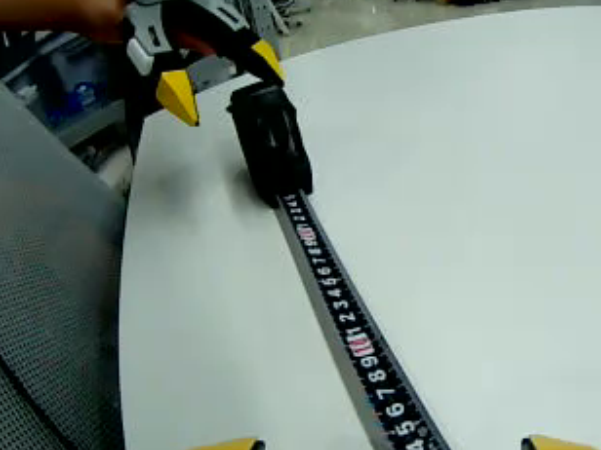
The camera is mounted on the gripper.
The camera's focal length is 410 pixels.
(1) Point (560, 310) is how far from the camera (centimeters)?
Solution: 18.5 cm from the camera.
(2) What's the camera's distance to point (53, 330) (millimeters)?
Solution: Looks like 244 mm.
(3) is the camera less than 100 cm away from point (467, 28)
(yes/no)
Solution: yes
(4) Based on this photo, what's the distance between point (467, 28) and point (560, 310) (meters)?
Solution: Around 0.621 m, point to point.
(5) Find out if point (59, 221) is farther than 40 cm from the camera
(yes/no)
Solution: no
